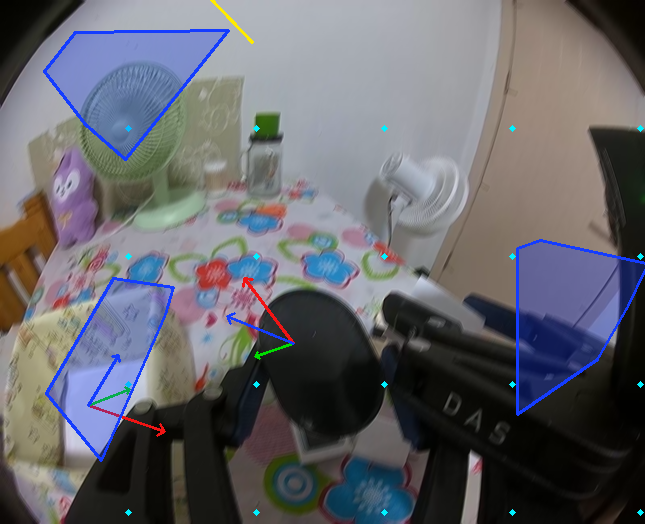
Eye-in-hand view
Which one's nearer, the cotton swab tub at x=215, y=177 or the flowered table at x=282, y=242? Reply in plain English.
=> That's the flowered table.
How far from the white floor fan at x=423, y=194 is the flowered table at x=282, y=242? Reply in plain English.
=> ~514 mm
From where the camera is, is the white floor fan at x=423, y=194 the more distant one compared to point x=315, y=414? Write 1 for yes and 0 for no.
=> 1
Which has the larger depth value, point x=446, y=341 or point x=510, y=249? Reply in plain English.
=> Point x=510, y=249 is the more distant one.
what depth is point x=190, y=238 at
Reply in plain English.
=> The depth is 384 mm.
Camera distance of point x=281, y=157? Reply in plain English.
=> It's 480 mm away.
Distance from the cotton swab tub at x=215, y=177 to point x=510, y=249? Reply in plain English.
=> Looks like 1169 mm.
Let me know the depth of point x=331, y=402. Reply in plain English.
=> It's about 98 mm away.
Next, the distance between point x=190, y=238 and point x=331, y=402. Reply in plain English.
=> About 394 mm.
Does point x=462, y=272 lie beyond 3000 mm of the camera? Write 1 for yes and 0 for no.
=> 0
